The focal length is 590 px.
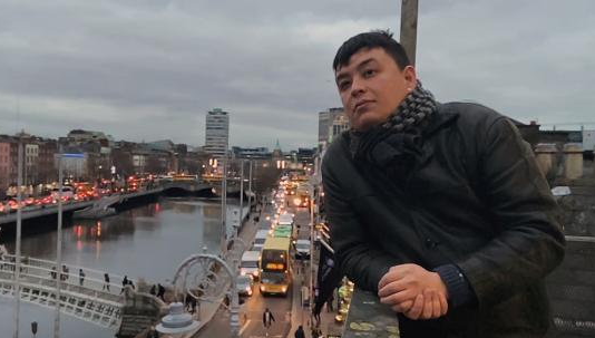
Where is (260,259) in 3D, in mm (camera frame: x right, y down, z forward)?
(-2107, 5072, 33099)

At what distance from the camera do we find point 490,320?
227 centimetres

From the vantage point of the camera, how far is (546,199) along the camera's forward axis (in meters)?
2.26

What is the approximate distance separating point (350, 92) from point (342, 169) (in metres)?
0.34

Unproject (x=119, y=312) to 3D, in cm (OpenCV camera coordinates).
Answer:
(-775, 627, 2518)

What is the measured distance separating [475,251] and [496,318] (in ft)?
0.87

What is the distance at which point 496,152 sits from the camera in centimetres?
232

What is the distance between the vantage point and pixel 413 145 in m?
2.40

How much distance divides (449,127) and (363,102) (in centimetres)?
36

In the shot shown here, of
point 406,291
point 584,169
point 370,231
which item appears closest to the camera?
point 406,291

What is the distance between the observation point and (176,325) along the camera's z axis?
35.1 ft

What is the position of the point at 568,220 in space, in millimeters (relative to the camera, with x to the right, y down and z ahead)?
(3700, 710, 8431)

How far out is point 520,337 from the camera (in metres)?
2.29

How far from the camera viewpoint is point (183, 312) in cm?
1156

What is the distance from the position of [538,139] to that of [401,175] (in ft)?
73.8

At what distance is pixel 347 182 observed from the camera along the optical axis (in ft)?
8.61

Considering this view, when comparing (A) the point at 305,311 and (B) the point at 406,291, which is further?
(A) the point at 305,311

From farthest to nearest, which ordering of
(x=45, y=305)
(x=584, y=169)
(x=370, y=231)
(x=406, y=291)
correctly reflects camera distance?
1. (x=45, y=305)
2. (x=584, y=169)
3. (x=370, y=231)
4. (x=406, y=291)

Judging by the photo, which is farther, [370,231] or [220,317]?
[220,317]

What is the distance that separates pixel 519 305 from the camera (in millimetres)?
2314

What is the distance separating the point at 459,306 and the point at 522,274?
24cm

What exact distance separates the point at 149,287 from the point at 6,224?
37172mm

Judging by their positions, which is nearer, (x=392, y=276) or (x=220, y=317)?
(x=392, y=276)
